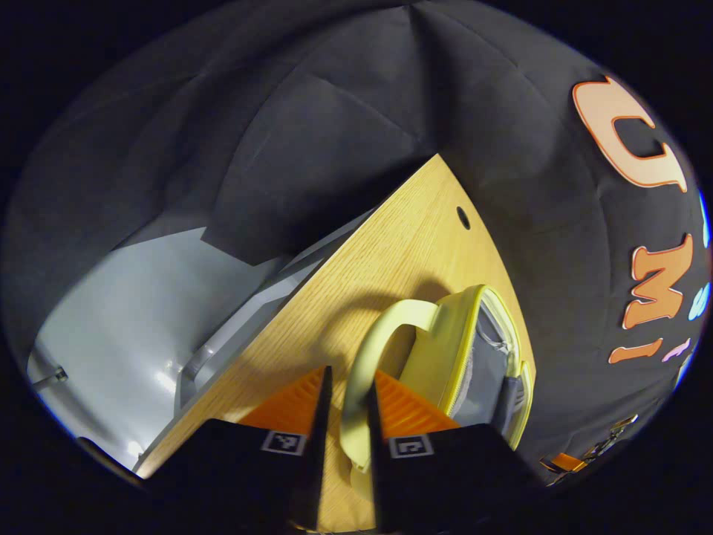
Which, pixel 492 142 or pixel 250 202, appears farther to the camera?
pixel 250 202

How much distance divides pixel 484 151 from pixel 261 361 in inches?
23.61

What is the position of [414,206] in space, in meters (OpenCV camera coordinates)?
(0.080, -0.095, 0.313)

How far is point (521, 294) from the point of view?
2.085 feet

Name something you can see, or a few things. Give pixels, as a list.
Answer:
- soft yellow-green suitcase (473, 349)

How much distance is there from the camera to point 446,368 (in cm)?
13.4

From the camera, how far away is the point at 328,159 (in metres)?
0.55

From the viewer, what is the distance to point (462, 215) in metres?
0.47

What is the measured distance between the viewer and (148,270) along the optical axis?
1.967 ft

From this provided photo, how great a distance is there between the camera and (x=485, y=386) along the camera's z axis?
0.774ft

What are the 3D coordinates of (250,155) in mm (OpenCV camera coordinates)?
(-270, -328, 505)

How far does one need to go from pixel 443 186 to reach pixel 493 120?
22.6 centimetres

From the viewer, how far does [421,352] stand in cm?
17.2

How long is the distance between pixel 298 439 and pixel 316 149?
617 millimetres

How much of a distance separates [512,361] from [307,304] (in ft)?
1.05

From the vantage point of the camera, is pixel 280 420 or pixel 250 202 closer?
pixel 280 420

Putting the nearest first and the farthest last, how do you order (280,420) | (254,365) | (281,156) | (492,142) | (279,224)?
1. (280,420)
2. (254,365)
3. (492,142)
4. (281,156)
5. (279,224)

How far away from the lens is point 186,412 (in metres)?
0.08
